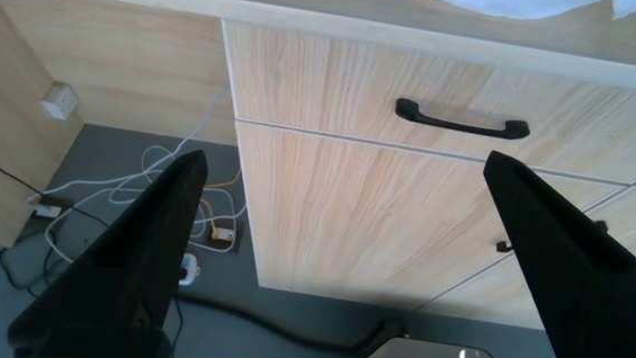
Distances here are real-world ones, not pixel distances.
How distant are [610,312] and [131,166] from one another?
1.25m

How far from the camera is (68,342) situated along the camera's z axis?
2.59 inches

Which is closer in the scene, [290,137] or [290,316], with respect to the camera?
[290,137]

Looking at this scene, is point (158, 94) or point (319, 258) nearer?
point (319, 258)

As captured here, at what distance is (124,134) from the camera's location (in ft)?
3.94

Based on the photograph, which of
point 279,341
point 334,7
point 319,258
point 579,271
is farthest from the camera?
point 279,341

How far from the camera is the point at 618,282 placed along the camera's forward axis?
80 mm

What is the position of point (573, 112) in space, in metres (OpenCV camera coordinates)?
(0.231, -0.061, 0.339)

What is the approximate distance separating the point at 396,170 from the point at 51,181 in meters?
1.09

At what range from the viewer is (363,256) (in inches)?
28.26

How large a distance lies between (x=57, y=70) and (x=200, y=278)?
68.5 centimetres

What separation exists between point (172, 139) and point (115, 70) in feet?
0.89

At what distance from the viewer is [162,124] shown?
116.8 cm

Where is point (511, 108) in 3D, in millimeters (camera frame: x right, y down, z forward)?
(177, -64, 343)

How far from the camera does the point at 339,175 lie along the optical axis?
1.563 ft

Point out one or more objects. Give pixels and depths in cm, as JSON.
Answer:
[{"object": "drawer handle", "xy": [465, 127], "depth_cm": 34.9}]

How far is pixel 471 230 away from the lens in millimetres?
567

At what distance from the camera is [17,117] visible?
0.97 meters
